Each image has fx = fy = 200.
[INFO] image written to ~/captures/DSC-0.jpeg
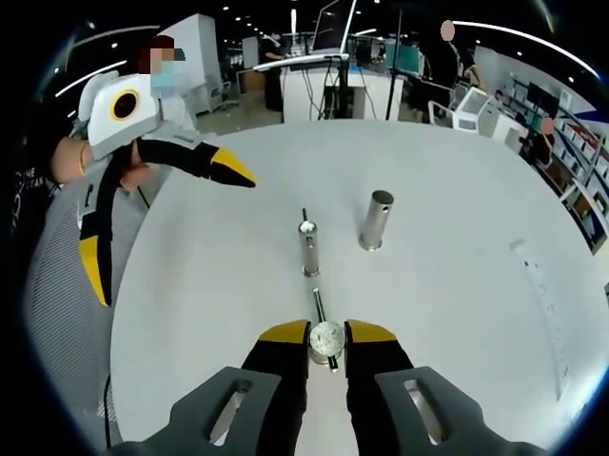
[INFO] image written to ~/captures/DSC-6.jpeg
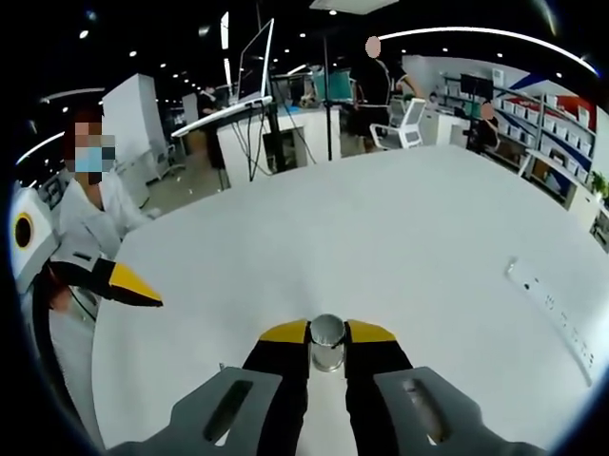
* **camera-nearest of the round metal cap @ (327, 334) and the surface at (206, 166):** round metal cap @ (327, 334)
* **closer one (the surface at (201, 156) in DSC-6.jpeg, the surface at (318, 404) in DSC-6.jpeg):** surface at (318, 404) in DSC-6.jpeg
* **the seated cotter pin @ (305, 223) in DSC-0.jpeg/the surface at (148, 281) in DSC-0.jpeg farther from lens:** surface at (148, 281) in DSC-0.jpeg
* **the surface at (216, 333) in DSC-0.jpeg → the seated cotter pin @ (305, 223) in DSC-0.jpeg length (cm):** 12.8
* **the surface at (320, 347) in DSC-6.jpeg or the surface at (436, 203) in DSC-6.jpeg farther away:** surface at (436, 203) in DSC-6.jpeg
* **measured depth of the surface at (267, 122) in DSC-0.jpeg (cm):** 234.3
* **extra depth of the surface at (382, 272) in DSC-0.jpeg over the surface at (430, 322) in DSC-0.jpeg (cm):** 3.8
